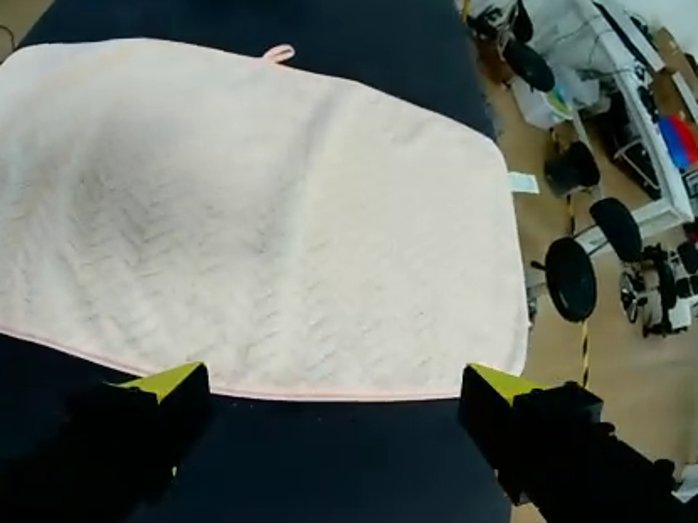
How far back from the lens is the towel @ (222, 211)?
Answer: Looks like 29.7 cm.
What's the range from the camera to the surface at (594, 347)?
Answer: Close to 143.2 cm.
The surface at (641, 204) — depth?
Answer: It's 200.2 cm away.
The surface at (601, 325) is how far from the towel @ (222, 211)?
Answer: roughly 190.6 cm
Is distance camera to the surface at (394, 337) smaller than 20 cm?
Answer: no
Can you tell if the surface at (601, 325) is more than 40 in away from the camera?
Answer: yes
